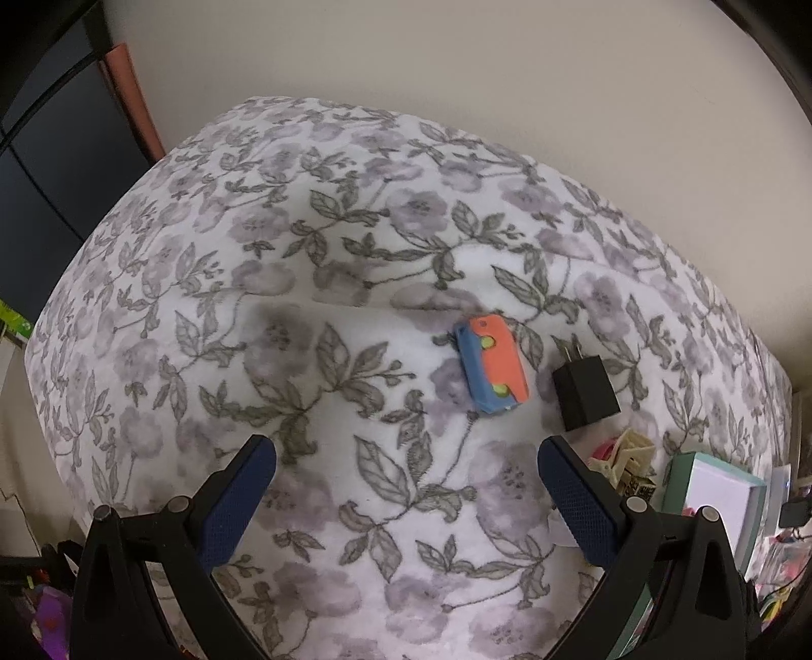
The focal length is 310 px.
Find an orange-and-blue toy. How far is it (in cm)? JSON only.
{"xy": [488, 351], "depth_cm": 21.9}
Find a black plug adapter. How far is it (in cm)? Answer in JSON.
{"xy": [584, 390], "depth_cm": 20.2}
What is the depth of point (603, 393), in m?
0.201
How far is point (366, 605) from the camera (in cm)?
16.8
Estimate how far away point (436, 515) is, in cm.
19.6
